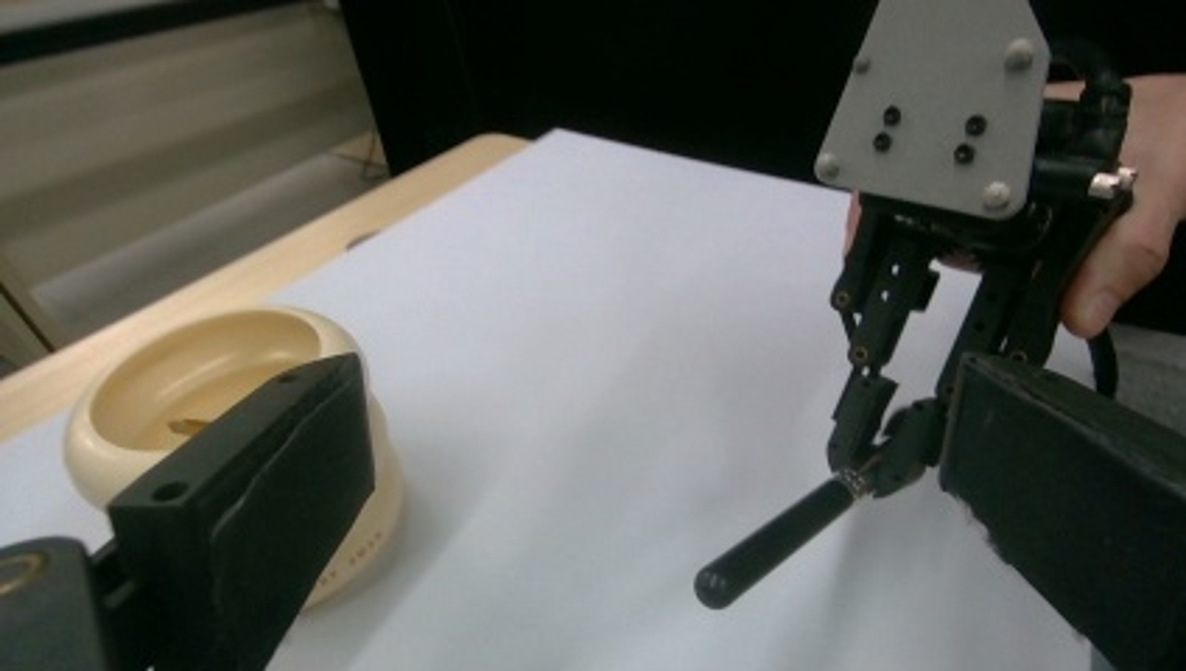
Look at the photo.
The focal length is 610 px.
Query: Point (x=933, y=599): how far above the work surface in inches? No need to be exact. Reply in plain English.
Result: Its height is 0 inches.
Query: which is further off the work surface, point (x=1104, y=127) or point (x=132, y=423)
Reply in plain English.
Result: Point (x=1104, y=127) is higher.
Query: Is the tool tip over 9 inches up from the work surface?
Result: No
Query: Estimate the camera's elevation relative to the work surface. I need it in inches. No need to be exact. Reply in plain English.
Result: It's 10 inches up.
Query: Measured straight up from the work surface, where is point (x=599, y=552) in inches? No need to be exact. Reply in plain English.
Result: It's 0 inches up.
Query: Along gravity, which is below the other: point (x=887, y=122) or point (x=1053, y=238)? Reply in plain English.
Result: Point (x=1053, y=238) is lower.
